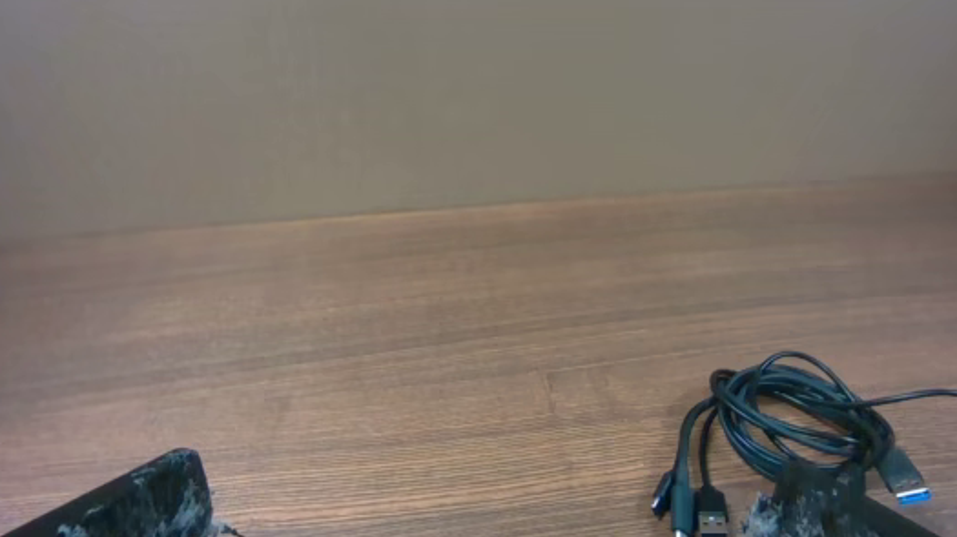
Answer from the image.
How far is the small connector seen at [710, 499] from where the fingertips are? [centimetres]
23 cm

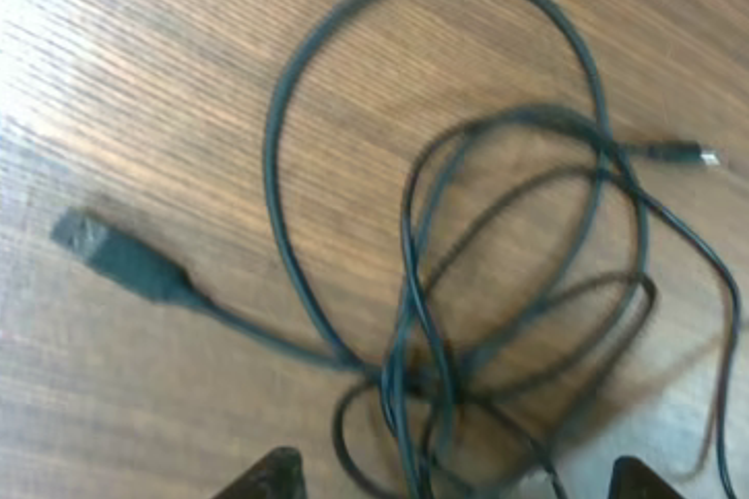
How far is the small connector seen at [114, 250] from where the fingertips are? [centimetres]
16 cm

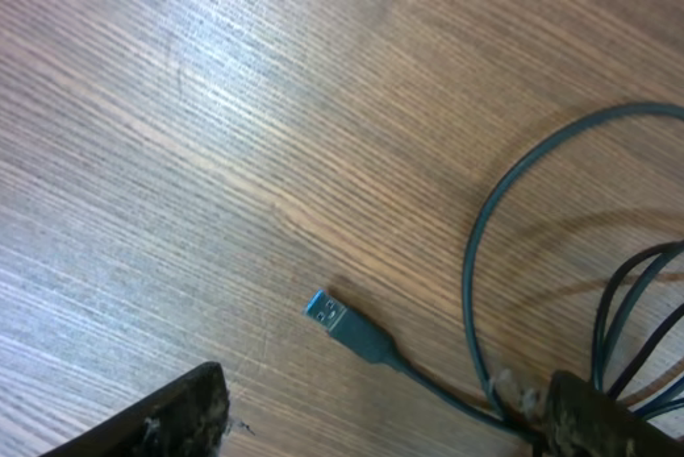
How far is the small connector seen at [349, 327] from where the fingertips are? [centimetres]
8 cm

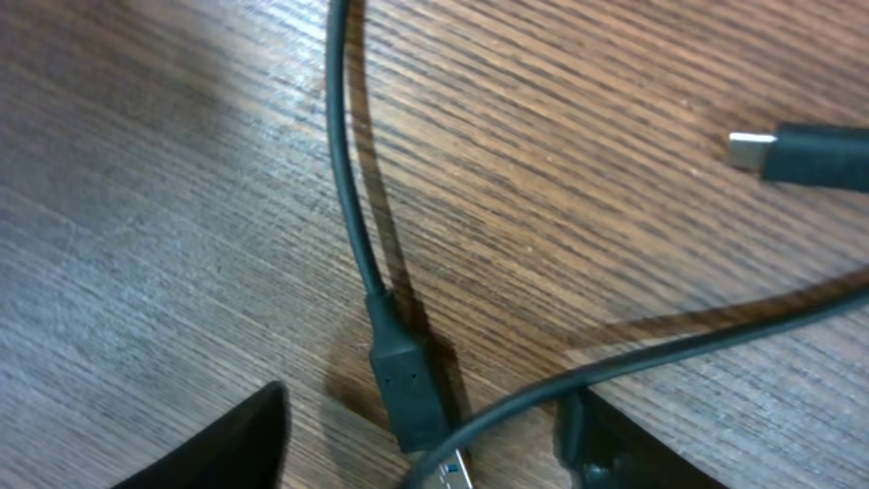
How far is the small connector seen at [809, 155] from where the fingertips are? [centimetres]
9 cm

